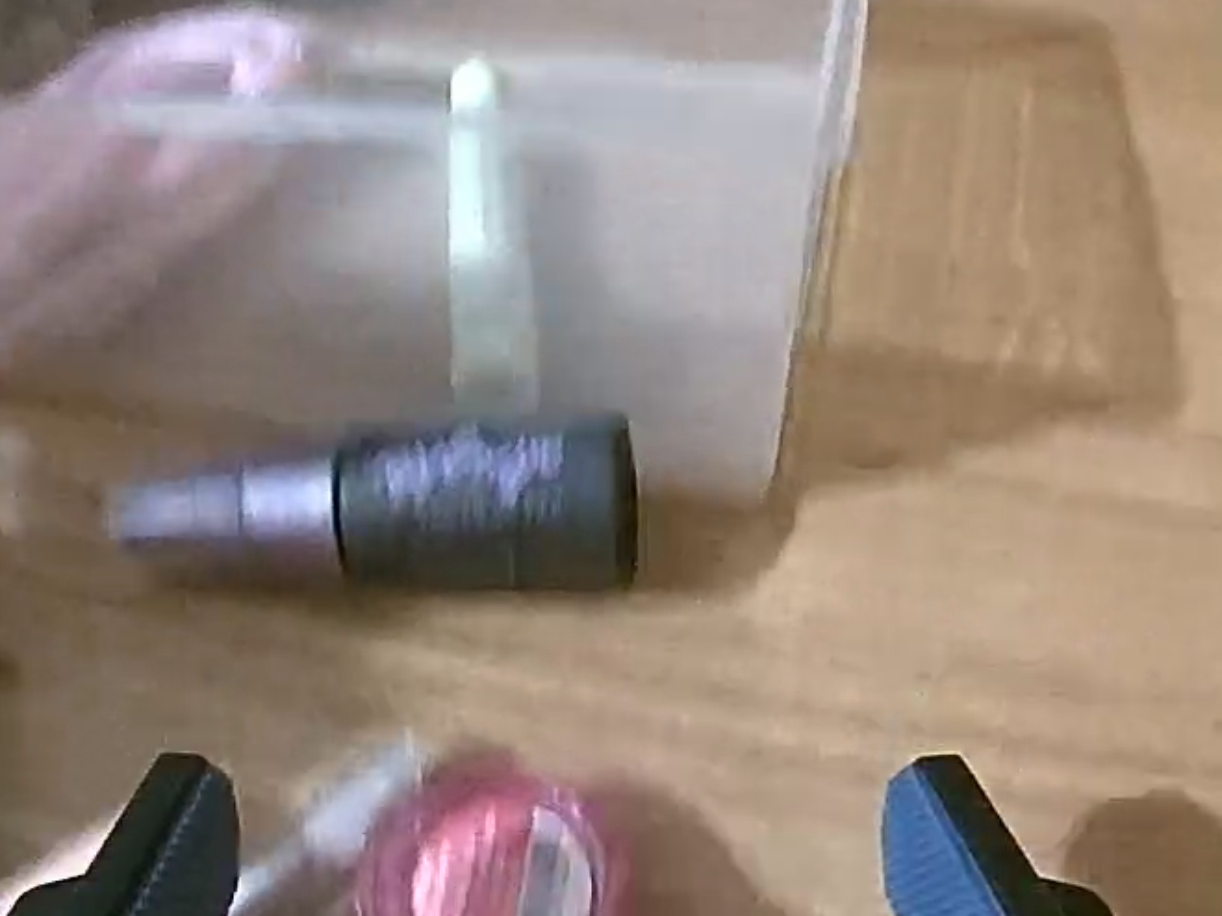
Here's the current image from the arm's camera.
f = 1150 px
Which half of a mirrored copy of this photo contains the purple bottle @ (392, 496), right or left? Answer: Right
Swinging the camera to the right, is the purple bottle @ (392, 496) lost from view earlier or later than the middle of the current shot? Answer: Earlier
